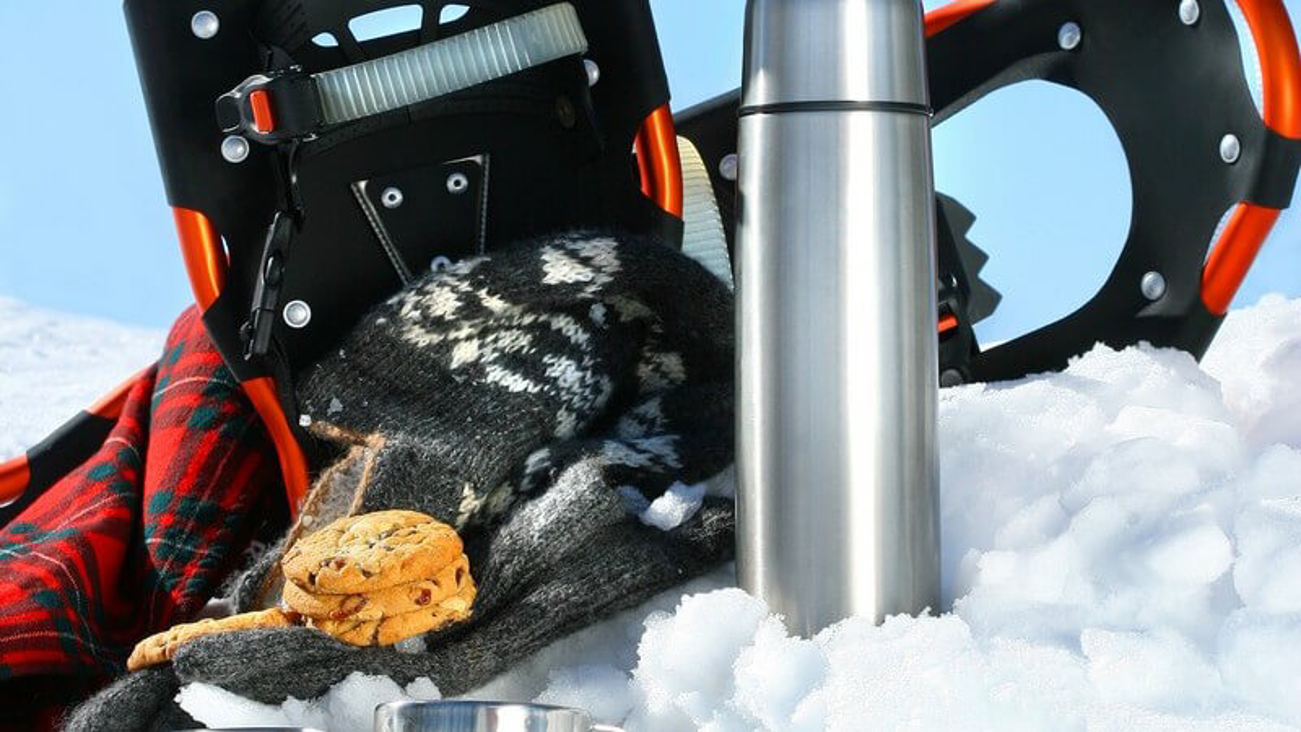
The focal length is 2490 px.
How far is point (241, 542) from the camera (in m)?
1.13
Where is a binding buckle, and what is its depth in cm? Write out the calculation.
Pixel: (272, 108)
Endpoints: (217, 113), (319, 103)
Span in pixels = √((319 - 217)² + (113 - 103)²) = 102 px
Real span ≈ 4.3 cm
Depth = focal length · real span / span in pixels = 2490 · 4.3 / 102 = 105.0 cm
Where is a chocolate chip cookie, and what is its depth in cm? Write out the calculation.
Pixel: (381, 596)
Endpoints: (291, 609), (469, 579)
Span in pixels = √((469 - 291)² + (609 - 579)²) = 181 px
Real span ≈ 6.7 cm
Depth = focal length · real span / span in pixels = 2490 · 6.7 / 181 = 92.2 cm
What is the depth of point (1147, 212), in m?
1.19
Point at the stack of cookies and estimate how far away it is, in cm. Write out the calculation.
Pixel: (355, 586)
Endpoints: (127, 661), (465, 557)
Span in pixels = √((465 - 127)² + (661 - 557)²) = 354 px
Real span ≈ 13.1 cm
Depth = focal length · real span / span in pixels = 2490 · 13.1 / 354 = 92.1 cm
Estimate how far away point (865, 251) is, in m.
0.86
